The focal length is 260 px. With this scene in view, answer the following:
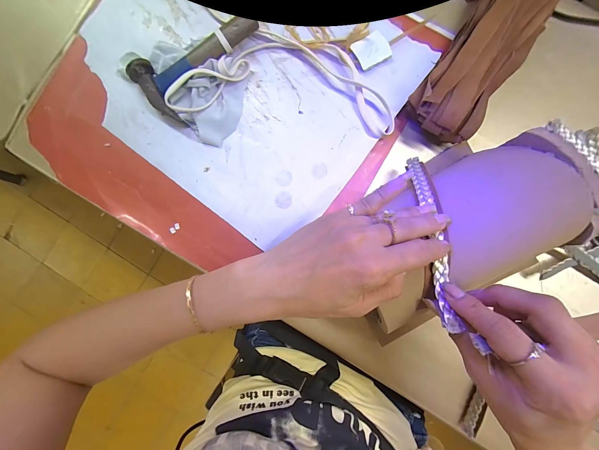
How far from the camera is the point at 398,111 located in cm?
30.9

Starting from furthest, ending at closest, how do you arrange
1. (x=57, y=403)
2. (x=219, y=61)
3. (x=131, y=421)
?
(x=131, y=421) > (x=219, y=61) > (x=57, y=403)

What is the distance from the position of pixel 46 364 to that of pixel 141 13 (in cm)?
39.5

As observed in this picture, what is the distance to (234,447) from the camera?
0.175m

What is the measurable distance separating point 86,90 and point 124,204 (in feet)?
0.499

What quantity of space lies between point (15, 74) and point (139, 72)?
0.194m

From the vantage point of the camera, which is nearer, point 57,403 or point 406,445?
point 57,403

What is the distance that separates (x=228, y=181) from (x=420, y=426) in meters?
0.422

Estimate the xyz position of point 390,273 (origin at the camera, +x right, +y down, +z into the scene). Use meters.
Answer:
(0.057, 0.030, 0.161)

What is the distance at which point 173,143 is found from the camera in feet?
1.063

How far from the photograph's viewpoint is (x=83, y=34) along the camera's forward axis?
1.090 feet

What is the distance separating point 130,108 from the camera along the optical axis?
32.7 centimetres

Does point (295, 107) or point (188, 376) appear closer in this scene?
point (295, 107)

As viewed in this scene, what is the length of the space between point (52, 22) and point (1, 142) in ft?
0.594

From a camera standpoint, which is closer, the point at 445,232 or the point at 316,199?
the point at 445,232

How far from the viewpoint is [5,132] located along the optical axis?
329 millimetres

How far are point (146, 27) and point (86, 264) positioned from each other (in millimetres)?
1118

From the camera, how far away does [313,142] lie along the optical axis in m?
0.319

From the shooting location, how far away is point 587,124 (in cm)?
31.8

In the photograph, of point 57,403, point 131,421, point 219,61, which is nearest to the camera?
point 57,403

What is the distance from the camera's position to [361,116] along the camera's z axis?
314 mm

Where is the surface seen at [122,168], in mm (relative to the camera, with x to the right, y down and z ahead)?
(-224, -71, 328)

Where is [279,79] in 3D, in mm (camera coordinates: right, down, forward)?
(-25, -182, 324)
